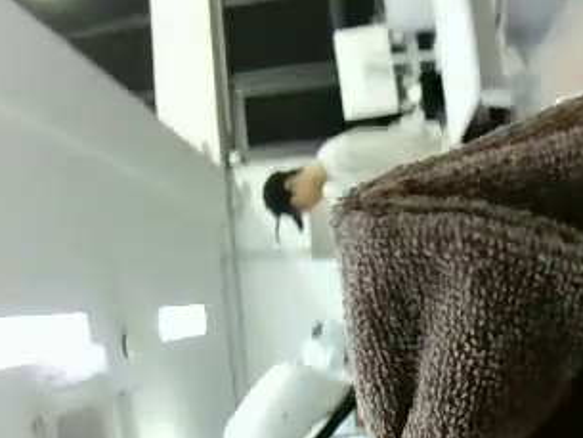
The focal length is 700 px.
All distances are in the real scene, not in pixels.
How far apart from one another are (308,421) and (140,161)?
351.9 centimetres

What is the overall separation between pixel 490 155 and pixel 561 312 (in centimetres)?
3.1

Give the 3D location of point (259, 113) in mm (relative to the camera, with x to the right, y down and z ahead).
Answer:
(-280, -921, 6037)

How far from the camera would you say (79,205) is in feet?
11.010

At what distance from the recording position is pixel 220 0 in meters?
5.962

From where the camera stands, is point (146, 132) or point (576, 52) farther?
point (146, 132)

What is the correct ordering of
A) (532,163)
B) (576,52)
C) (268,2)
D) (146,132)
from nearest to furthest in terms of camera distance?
(532,163) < (576,52) < (146,132) < (268,2)

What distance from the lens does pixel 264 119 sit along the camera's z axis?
6.036 meters

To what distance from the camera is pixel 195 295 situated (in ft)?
16.068

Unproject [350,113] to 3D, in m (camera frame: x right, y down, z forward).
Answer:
(0.429, -0.771, 5.036)

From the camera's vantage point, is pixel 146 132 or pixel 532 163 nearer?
pixel 532 163

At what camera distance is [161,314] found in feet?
13.764

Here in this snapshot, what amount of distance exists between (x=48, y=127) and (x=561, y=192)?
3.295 metres

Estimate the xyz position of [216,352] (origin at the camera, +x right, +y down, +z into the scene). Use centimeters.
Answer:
(-56.3, 100.0, 515.5)

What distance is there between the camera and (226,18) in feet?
19.722

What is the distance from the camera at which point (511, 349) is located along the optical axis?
11.1 cm

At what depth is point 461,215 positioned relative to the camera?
117mm

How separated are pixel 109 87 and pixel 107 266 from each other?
3.591 feet

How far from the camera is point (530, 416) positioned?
0.368 ft

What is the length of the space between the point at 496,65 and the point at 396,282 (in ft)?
5.918

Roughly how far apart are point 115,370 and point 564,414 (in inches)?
139.45

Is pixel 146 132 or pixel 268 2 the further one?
pixel 268 2

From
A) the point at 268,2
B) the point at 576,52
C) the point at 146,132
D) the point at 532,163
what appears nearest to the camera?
the point at 532,163
